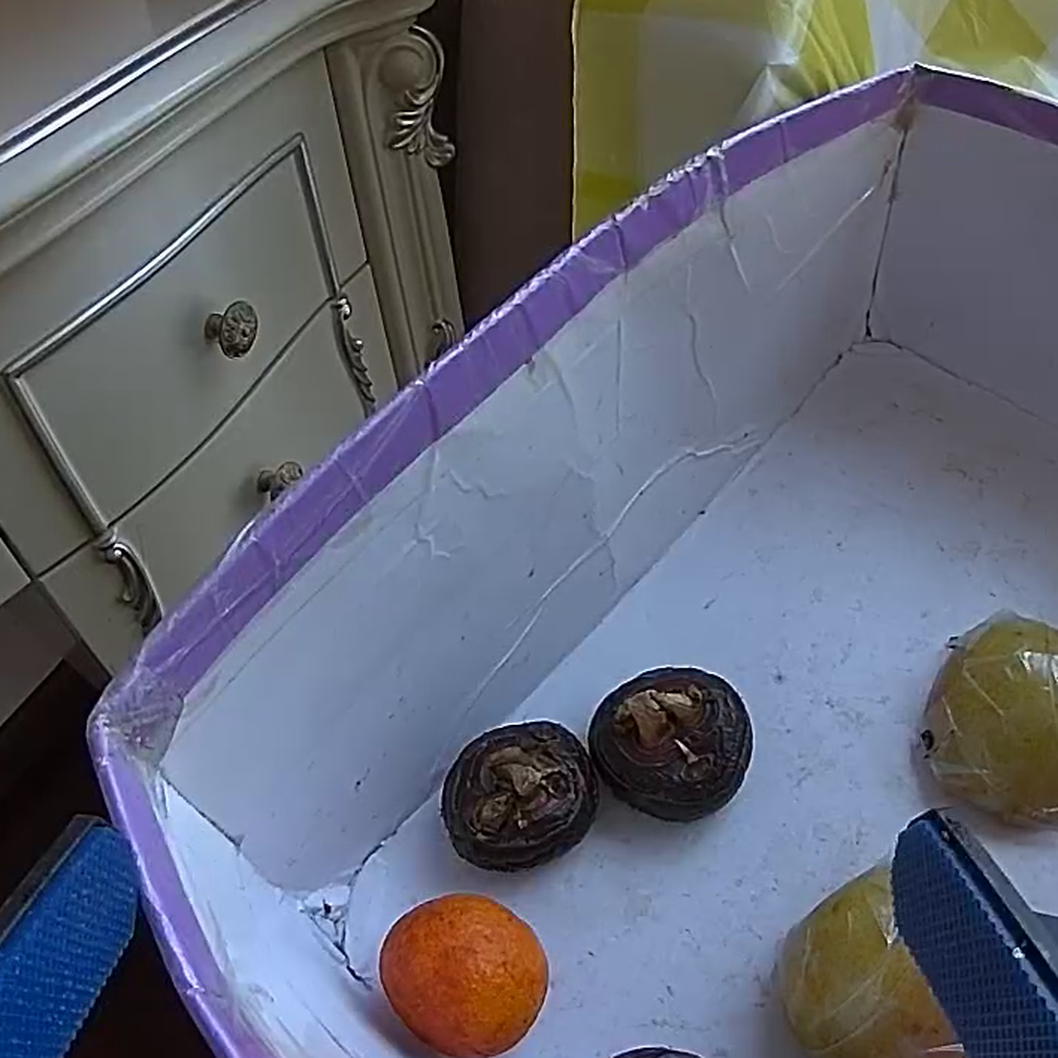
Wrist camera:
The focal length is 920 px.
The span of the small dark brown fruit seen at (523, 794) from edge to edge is 3.9 centimetres.
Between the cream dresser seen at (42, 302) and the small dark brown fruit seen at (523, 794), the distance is 28.7 centimetres.
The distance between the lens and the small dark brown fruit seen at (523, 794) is 21.6 centimetres.
